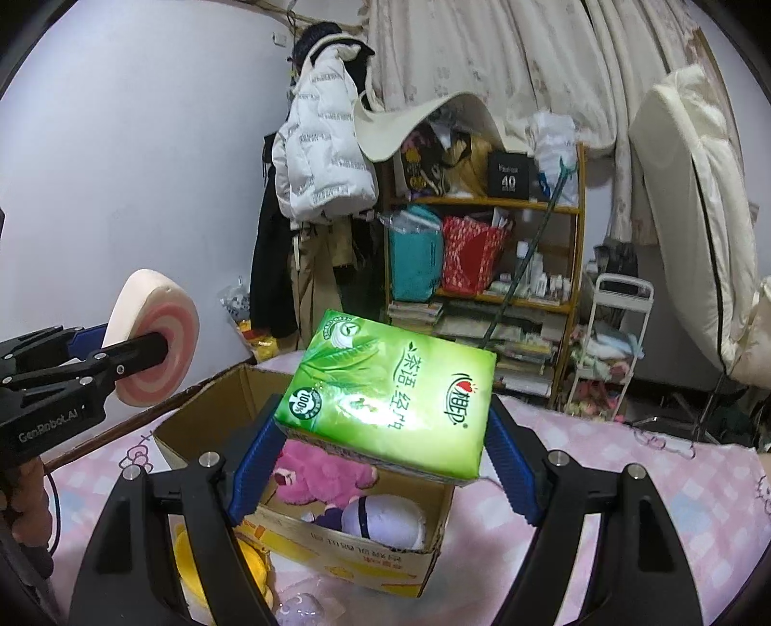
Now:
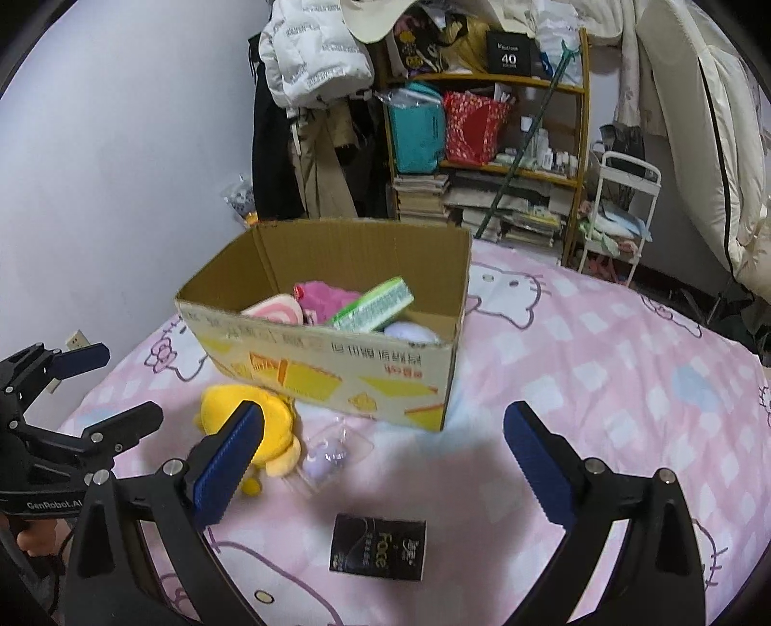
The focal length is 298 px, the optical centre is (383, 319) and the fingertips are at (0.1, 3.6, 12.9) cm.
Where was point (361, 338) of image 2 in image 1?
[342, 537]
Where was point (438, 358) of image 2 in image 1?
[419, 560]
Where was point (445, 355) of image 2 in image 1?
[427, 558]
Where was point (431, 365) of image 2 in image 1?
[411, 563]
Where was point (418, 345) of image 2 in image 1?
[399, 550]
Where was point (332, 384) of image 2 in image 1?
[309, 554]
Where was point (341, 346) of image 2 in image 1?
[320, 537]
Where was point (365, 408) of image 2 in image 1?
[342, 575]
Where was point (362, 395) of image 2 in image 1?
[339, 567]
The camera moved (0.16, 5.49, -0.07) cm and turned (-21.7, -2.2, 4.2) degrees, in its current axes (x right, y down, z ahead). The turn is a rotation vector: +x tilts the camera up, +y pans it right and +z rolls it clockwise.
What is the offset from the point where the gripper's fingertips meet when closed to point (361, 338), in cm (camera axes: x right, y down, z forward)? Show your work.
In image 1: (342, 537)
Lens distortion: too large to triangulate
Estimated depth ≈ 16.8 cm
Right of the camera = (x - centre x) · depth / focal length = (361 - 383) · 16.8 / 298 = -1.2 cm
Down from the camera = (y - centre y) · depth / focal length = (338 - 319) · 16.8 / 298 = 1.1 cm
Offset = (right, down, depth) - fingertips = (-1.2, 1.1, 16.8) - (0.1, 3.6, 12.9) = (-1.3, -2.5, 3.9) cm
Is that point where the fingertips would close? no
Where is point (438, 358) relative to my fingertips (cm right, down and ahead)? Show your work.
In image 1: (419, 560)
Lens distortion: too large to triangulate
Estimated depth ≈ 16.4 cm
Right of the camera = (x - centre x) · depth / focal length = (438 - 383) · 16.4 / 298 = 3.0 cm
Down from the camera = (y - centre y) · depth / focal length = (358 - 319) · 16.4 / 298 = 2.1 cm
Offset = (right, down, depth) - fingertips = (3.0, 2.1, 16.4) - (0.1, 3.6, 12.9) = (2.9, -1.5, 3.5) cm
Is that point where the fingertips would close? no
